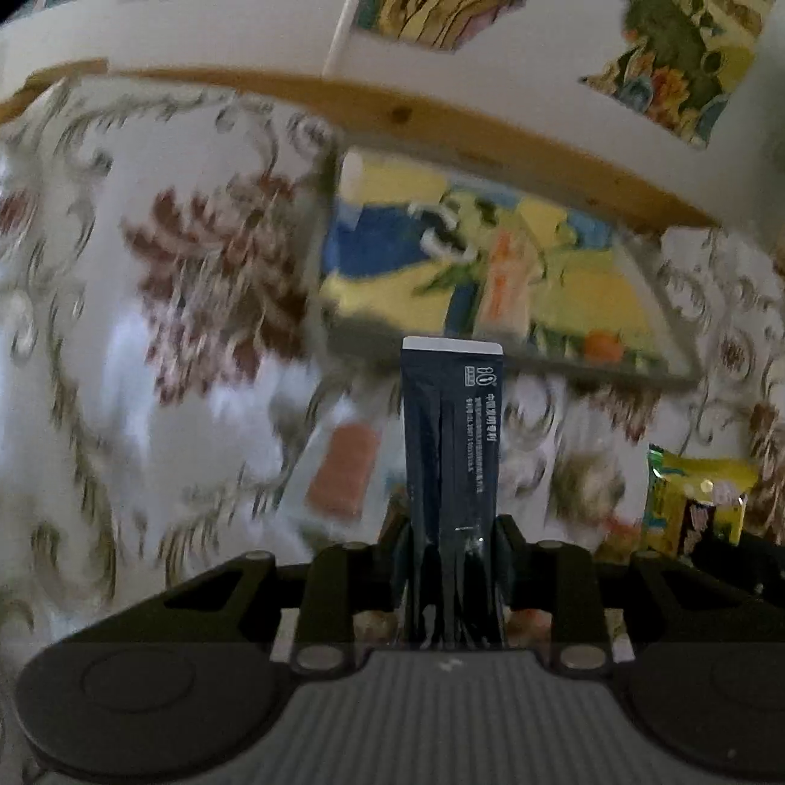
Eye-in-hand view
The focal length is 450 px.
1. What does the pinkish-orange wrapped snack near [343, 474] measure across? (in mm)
Roughly 32 mm.
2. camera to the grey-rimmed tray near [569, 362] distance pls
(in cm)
Roughly 32.5 cm.
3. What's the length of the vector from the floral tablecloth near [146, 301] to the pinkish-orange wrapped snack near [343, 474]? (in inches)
Roughly 6.7 in.
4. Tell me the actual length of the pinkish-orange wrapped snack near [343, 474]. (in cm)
Roughly 6.4 cm.
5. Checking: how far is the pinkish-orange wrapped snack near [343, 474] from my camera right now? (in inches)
Roughly 10.7 in.
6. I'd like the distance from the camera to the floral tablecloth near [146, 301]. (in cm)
Roughly 22.2 cm.
